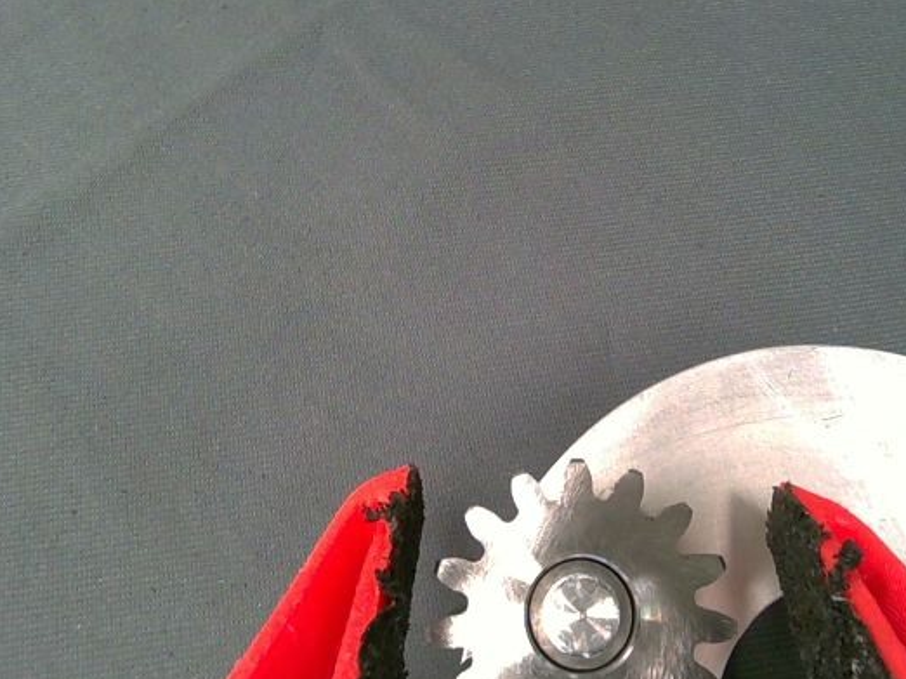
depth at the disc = 12.2 centimeters.
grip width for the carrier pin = 1.3 centimeters.
